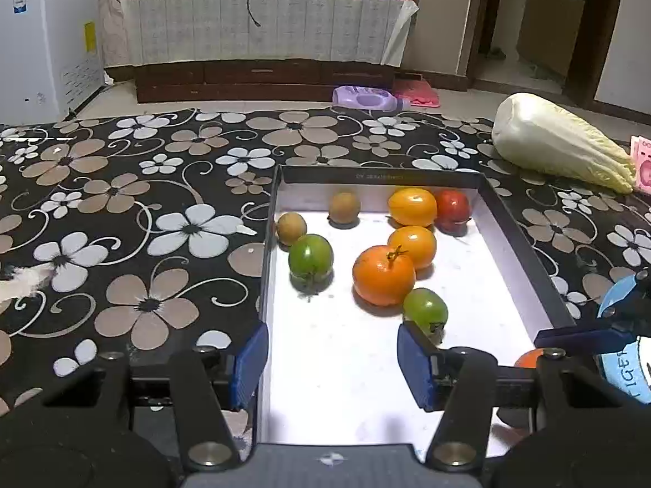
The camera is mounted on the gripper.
Which way should the gripper drift, right or left, to bump into the Chinese cabbage @ [557, 144]? -> right
For a time-of-flight sensor at the lens, would the Chinese cabbage @ [557, 144] or the green fruit @ [311, 257] return its echo earlier? Answer the Chinese cabbage @ [557, 144] or the green fruit @ [311, 257]. -> the green fruit
Would `dist(the Chinese cabbage @ [557, 144]) < dist(the green fruit @ [311, 257])` evaluate to true, with dist measured from the camera? -> no
To get the green fruit @ [311, 257] sliding away from the Chinese cabbage @ [557, 144], which side of it do I hit, right or left, camera view? -> right
Sweeping a ruler's edge top-to-bottom across the picture, which object does it meet first, the Chinese cabbage @ [557, 144] or the green fruit @ [311, 257]? -> the Chinese cabbage
Zoomed in at the bottom of this image and scrolling up, which of the green fruit @ [311, 257] or the Chinese cabbage @ [557, 144] comes into view first? -> the green fruit
